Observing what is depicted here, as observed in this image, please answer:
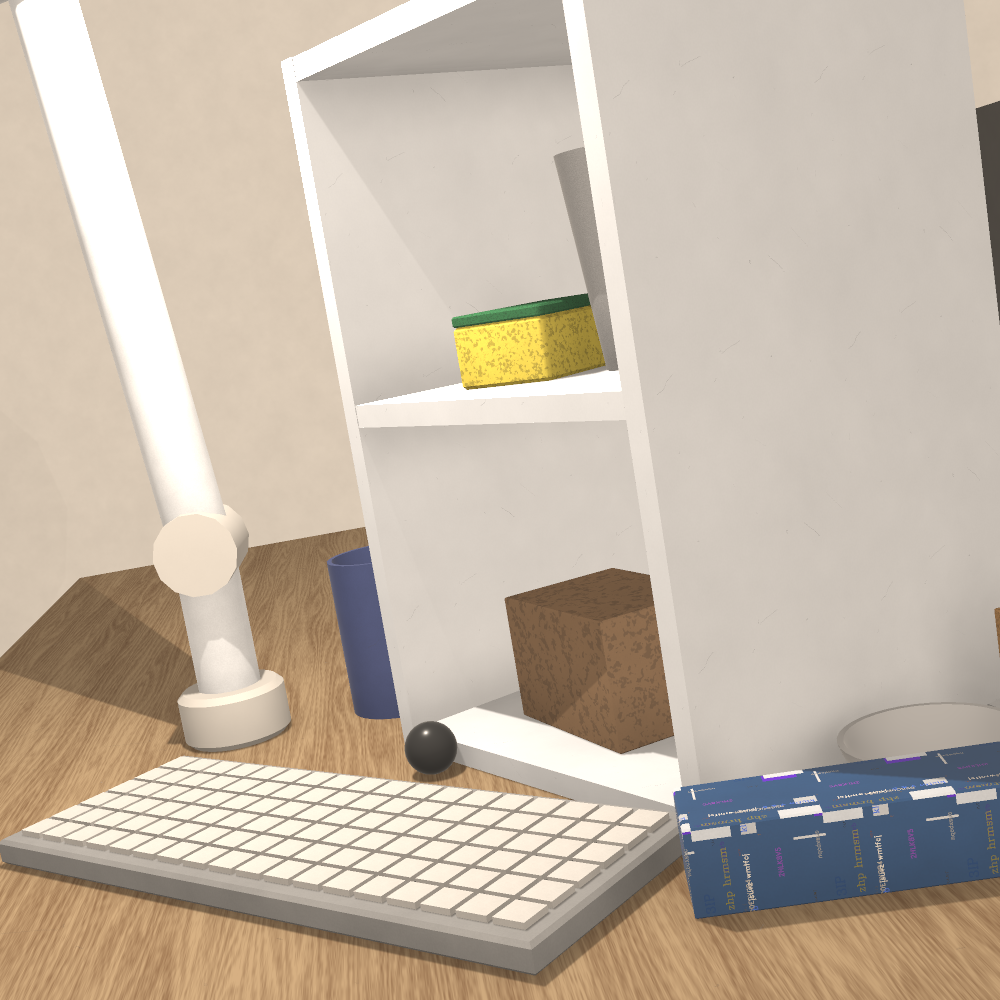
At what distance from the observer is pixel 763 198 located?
2.138 feet

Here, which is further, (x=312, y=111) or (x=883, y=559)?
(x=312, y=111)

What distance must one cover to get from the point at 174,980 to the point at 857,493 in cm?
38.4

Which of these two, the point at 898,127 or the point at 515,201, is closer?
the point at 898,127

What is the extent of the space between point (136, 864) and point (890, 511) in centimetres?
40.9

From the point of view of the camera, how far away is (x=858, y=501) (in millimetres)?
695

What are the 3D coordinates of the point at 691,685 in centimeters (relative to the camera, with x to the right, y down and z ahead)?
(8.5, 8.2, 63.3)

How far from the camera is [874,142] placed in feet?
2.280

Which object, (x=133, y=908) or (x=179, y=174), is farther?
(x=179, y=174)

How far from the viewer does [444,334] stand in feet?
2.773

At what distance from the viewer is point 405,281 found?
82.9 cm

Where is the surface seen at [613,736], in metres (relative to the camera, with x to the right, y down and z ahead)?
(0.059, 0.123, 0.741)

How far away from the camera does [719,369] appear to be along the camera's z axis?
638 mm

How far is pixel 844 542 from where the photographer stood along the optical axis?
0.690m

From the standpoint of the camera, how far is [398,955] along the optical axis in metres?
0.584

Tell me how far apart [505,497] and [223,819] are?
0.262m

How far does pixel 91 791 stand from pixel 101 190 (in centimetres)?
36.6
